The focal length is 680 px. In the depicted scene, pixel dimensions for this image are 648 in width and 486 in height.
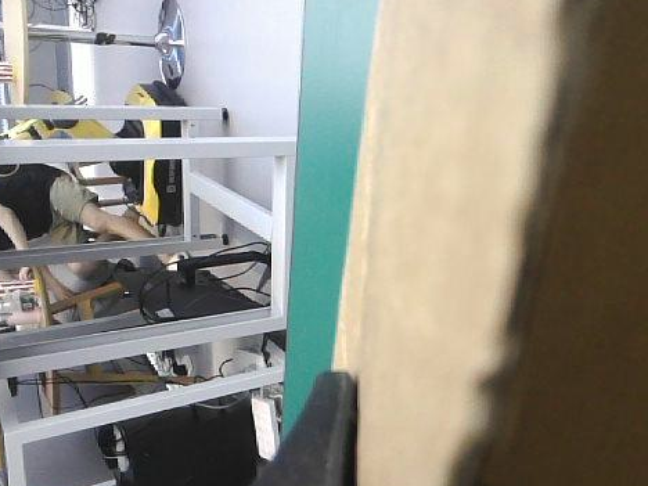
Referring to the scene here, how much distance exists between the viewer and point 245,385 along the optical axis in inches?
71.48

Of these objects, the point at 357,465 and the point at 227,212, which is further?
the point at 227,212

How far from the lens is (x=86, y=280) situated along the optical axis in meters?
2.500

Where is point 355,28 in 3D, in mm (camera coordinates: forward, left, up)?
(431, -20, 135)

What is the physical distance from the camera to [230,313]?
1.872 meters

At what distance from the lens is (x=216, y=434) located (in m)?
1.944

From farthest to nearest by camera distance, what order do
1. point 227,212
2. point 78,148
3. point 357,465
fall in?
point 227,212 > point 78,148 > point 357,465

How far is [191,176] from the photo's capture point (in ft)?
7.714

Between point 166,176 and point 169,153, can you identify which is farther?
point 166,176

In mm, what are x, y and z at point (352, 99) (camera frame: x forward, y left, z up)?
(440, -18, 93)

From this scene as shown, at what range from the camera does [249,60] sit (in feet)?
6.906

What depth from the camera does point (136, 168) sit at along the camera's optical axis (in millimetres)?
2736

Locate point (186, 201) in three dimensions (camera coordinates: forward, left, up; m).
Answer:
(2.408, 0.478, 0.145)

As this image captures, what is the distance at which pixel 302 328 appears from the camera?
52.7 centimetres

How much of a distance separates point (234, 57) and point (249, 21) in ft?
0.537

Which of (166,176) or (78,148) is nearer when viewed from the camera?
(78,148)

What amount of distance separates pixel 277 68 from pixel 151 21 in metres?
1.204

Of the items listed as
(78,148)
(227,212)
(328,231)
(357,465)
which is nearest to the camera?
(357,465)

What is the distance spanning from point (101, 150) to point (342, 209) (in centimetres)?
110.3

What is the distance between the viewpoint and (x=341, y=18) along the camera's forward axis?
1.460 ft

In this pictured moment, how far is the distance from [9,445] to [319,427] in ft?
5.042

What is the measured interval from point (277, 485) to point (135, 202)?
2.841m

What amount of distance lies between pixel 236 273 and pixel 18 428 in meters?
0.861
